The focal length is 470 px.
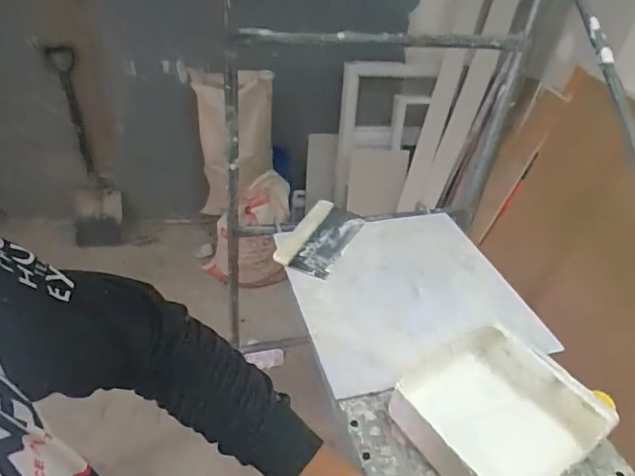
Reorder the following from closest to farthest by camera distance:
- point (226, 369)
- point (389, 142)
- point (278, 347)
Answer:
point (226, 369) < point (278, 347) < point (389, 142)

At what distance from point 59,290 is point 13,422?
111mm

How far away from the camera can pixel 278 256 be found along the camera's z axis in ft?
3.126

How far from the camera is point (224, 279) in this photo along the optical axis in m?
2.270

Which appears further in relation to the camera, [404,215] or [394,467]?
[404,215]

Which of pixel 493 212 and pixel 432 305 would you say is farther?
pixel 493 212

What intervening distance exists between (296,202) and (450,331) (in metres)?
1.966

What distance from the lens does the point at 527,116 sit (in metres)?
1.781

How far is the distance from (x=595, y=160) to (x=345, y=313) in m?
1.028

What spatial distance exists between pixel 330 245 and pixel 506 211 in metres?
1.086

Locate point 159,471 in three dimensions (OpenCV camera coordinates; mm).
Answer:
(-529, 783, 1581)

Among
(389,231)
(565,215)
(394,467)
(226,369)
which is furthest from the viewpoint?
(565,215)

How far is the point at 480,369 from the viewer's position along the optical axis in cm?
74.9

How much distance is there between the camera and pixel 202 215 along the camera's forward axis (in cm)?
257.1

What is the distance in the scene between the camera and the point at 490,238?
1.836m

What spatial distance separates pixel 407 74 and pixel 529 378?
189.1 cm

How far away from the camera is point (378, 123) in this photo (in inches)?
94.60

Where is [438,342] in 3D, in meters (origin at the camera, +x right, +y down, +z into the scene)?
(0.202, 0.175, 0.790)

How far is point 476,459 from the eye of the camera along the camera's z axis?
727 millimetres

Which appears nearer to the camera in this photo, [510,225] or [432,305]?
[432,305]

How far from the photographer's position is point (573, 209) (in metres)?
1.516

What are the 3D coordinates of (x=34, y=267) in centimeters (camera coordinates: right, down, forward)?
(-21.1, 2.2, 35.1)

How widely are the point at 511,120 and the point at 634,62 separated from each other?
556 millimetres
